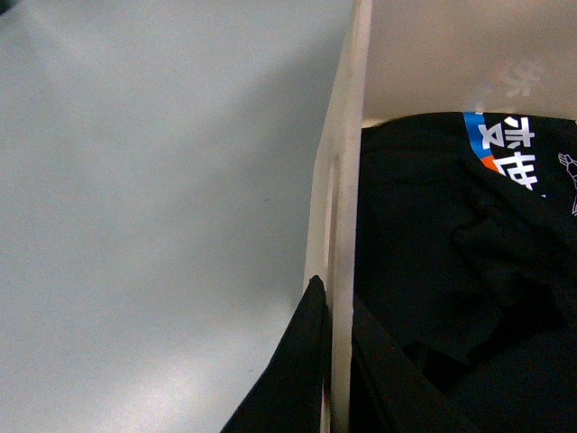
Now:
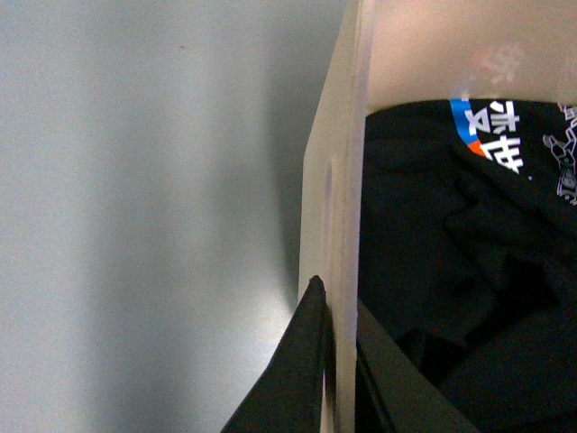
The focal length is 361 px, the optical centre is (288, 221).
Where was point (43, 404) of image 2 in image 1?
[67, 394]
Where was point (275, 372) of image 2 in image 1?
on the gripper
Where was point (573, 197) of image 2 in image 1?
out of view
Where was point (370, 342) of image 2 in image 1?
on the gripper
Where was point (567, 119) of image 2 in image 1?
out of view
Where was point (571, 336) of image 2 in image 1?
out of view
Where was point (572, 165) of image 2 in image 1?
out of view
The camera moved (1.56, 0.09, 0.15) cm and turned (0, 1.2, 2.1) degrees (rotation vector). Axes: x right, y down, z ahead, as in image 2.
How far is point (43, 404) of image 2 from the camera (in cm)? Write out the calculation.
Same point in image 1: (67, 394)
Lens distortion: small
Corrected for the turn = (67, 394) rotated by (0, -1.2, -2.1) degrees = (63, 404)
Parallax in x = 63 − 43 = 20 px
Pixels from centre = 63 − 288 = -225 px
Depth = (focal length × move right − pixels from centre × move ahead) ÷ parallax = (361 × 1.56 − (-225) × 0.15) ÷ 20 = (563.16 − (-33.75)) ÷ 20 = 596.91 ÷ 20 = 29.8 cm
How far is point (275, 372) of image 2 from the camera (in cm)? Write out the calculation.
Same point in image 1: it moves with the camera, so can't triangulate
Depth by eye ≈ 6.5 cm
